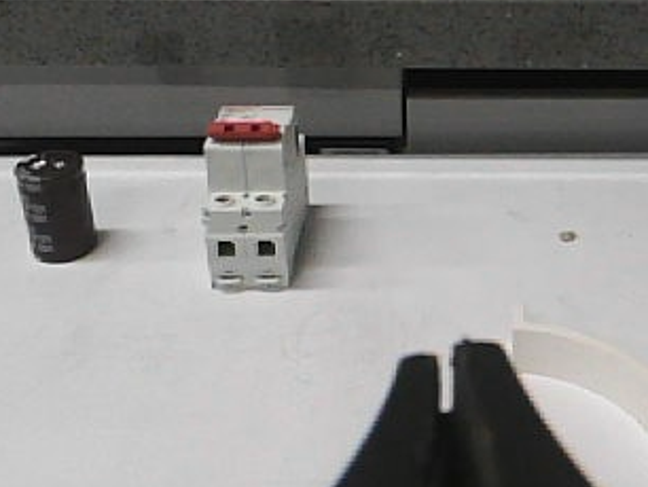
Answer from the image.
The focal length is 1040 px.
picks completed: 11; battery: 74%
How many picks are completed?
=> 11 picks
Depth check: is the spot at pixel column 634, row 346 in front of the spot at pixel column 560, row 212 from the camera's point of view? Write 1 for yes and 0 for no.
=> 1
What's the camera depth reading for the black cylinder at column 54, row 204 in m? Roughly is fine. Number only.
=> 0.50
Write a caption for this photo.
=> A robot gripper faces some electrical parts on a white surface.
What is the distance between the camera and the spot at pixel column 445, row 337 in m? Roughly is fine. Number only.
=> 0.44
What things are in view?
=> A black capacitor, a circuit breaker with a red switch, a curved white piece and black gripper fingers are in view.
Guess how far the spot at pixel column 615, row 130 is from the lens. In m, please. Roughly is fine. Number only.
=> 0.57
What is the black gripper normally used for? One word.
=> Grasping
